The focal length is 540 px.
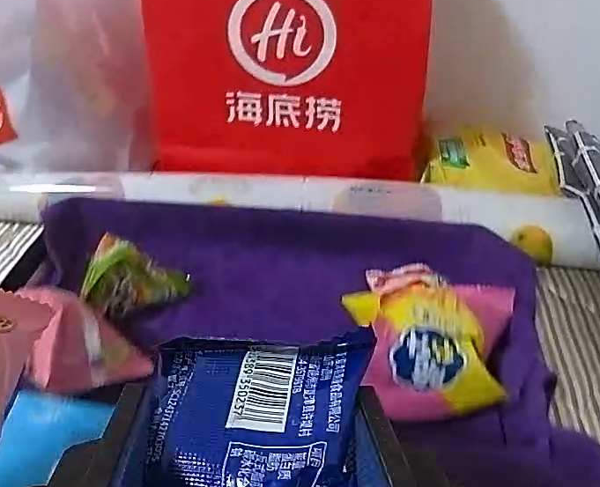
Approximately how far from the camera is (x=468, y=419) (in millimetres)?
274

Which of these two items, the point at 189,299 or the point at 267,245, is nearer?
the point at 189,299

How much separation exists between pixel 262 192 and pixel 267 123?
6.5cm

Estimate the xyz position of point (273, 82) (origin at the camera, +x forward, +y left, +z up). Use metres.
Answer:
(0.420, 0.020, 0.128)

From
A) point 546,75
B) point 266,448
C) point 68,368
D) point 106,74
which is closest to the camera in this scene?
point 266,448

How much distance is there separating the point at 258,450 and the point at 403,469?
0.097 ft

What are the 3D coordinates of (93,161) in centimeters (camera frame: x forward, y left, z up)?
(45.9, 18.4, 7.5)

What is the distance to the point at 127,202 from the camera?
41.0 cm

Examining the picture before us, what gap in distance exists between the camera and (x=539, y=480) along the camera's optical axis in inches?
9.31

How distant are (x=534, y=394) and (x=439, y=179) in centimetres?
23.3

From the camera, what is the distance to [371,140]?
43.3 centimetres

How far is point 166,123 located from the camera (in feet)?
1.496

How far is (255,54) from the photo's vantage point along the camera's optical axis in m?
0.408

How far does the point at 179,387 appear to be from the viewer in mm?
115

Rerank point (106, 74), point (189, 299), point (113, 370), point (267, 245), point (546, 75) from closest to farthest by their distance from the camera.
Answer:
point (113, 370)
point (189, 299)
point (267, 245)
point (106, 74)
point (546, 75)

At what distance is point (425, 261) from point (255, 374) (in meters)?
0.295

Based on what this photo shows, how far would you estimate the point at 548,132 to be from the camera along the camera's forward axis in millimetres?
514

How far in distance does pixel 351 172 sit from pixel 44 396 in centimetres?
30.6

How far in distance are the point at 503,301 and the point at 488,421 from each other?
75 mm

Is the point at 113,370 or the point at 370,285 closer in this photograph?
the point at 113,370

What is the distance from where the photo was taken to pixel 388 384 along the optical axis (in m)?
0.262

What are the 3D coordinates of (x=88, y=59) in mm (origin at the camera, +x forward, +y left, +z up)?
(435, 184, 165)
